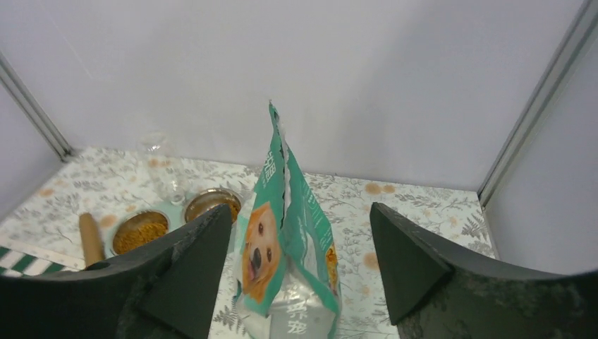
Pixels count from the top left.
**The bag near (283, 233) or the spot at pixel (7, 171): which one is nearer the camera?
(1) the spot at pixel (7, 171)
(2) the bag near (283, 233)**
2

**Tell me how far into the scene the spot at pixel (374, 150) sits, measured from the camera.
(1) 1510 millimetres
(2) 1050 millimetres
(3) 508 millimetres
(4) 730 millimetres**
4

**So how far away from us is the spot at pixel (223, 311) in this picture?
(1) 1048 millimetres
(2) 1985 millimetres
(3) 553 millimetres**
3

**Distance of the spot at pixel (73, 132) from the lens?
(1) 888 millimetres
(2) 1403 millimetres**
1

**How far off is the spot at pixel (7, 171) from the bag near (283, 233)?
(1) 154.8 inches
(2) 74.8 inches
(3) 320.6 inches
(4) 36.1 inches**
4

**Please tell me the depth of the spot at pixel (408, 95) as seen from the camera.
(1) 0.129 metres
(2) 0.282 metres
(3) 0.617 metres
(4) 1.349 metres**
3

